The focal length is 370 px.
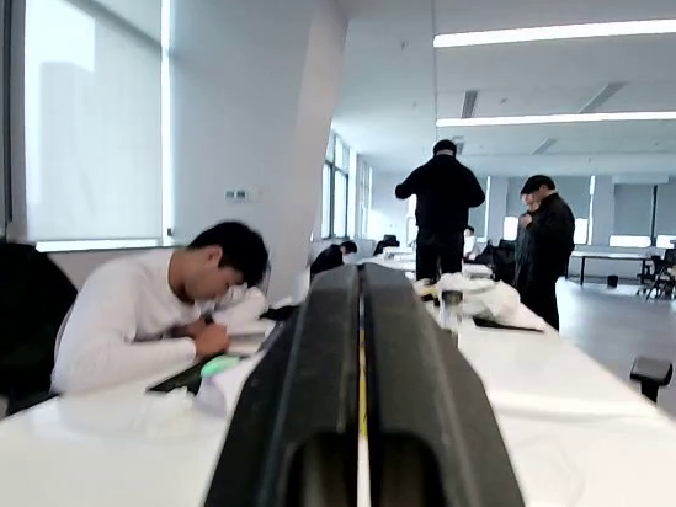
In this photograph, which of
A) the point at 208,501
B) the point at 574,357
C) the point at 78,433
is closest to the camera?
the point at 208,501

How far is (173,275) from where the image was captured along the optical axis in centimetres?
111.3

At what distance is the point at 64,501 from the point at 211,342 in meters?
0.556

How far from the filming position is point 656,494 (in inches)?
19.02

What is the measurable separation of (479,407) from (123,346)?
0.970m

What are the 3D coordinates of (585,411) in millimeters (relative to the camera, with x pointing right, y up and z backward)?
(491, -314, -722)

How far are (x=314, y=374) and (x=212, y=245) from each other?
3.680 feet

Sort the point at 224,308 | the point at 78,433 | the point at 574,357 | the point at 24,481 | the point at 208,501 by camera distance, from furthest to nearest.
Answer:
the point at 224,308
the point at 574,357
the point at 78,433
the point at 24,481
the point at 208,501

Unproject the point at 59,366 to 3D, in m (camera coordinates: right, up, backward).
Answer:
(-0.582, -0.237, -0.799)

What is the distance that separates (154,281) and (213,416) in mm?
509

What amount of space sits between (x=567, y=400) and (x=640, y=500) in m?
0.312

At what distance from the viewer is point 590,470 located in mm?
538

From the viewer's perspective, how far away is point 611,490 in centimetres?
49.5

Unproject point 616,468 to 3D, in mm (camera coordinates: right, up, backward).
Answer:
(420, -325, -544)

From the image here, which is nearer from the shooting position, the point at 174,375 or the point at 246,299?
the point at 174,375

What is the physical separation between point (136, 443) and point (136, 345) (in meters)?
0.325

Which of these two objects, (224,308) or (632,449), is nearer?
(632,449)

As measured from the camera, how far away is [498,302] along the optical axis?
1440 millimetres

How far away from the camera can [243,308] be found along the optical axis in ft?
4.481

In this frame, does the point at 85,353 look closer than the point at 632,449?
No

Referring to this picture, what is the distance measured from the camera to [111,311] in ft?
2.971

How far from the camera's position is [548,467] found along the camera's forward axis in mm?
548

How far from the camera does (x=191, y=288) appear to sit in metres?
1.111
